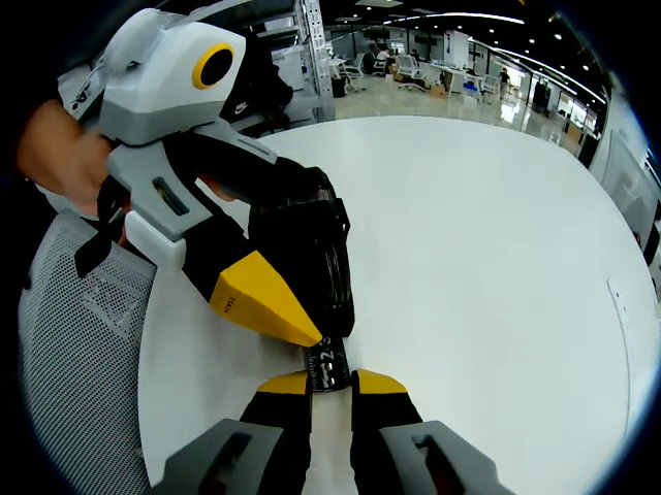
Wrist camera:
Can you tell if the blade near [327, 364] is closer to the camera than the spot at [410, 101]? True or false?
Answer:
true
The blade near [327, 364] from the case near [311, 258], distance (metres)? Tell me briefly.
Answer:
0.057 meters or so.
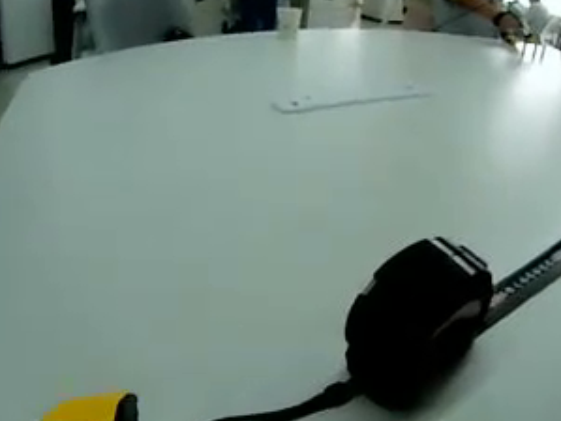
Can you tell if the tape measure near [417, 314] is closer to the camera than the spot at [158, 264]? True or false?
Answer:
true
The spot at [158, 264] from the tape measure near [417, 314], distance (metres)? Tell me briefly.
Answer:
0.213 meters or so.
